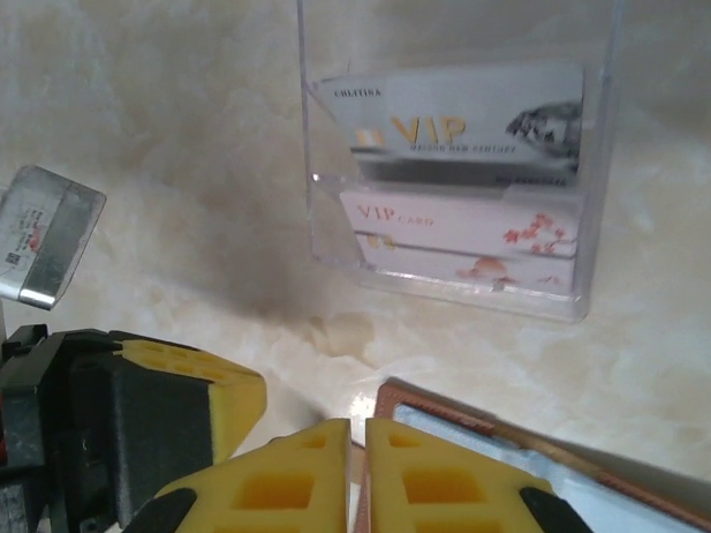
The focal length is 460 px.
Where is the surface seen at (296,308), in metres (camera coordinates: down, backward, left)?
(0.023, -0.253, 0.033)

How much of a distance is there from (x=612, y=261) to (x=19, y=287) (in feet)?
0.68

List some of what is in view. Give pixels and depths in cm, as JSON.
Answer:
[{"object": "grey labelled box", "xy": [45, 235], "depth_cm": 13.9}]

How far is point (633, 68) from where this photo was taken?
166 mm

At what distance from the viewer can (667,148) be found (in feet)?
0.54

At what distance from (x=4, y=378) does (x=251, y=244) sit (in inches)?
5.64

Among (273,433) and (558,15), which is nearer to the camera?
(558,15)

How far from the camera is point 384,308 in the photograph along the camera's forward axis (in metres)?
0.23

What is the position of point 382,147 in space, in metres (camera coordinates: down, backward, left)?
(-0.047, -0.178, -0.010)

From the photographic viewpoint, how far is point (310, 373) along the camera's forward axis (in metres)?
0.25

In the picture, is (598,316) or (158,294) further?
(158,294)

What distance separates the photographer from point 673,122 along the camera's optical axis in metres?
0.16

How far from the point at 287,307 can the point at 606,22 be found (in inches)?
7.71

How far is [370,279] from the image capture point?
0.23 m

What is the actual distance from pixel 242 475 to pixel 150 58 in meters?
0.30

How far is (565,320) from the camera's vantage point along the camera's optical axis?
0.19m

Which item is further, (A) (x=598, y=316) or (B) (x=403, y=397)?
(B) (x=403, y=397)

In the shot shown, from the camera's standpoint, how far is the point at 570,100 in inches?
5.15
